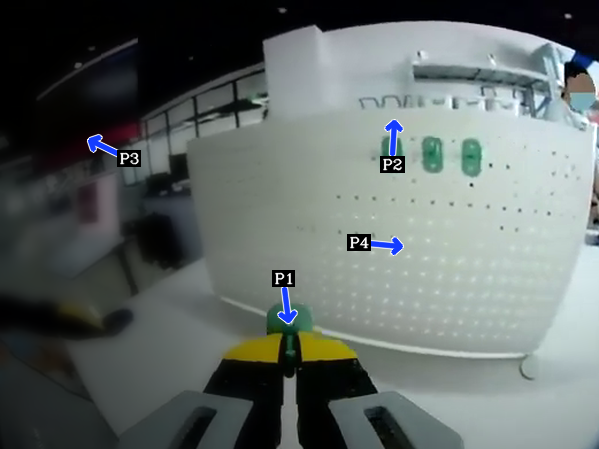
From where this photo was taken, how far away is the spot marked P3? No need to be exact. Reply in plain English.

The camera depth at the spot marked P3 is 522 mm.

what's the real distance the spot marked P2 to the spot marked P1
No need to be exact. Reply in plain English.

The spot marked P2 and the spot marked P1 are 257 mm apart.

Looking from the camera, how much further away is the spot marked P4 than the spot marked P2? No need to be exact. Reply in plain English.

Relative to the spot marked P2, the spot marked P4 is further back by 47 mm.

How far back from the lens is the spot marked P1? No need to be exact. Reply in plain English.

The range from the camera to the spot marked P1 is 122 mm.

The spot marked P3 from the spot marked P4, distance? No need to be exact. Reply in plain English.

In the real scene, the spot marked P3 and the spot marked P4 are separated by 874 mm, point to point.

